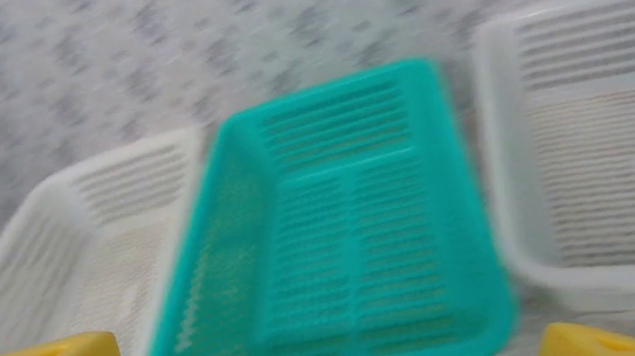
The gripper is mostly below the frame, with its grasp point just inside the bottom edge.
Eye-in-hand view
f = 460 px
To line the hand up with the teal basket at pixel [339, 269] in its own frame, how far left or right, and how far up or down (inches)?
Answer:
0.6 in to the right and 8.3 in down
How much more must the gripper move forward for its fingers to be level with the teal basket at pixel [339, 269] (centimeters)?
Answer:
About 30.9 cm
